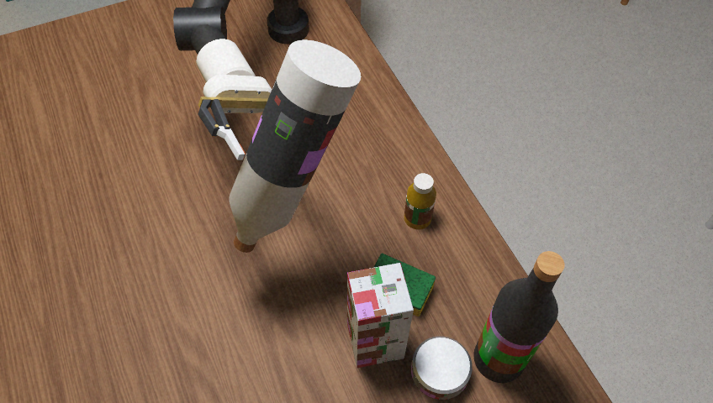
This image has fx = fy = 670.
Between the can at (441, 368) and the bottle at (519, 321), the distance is 7.1 in.
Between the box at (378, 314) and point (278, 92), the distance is 11.8 in.
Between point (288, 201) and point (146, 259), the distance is 14.0 in.
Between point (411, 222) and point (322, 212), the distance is 5.9 in.
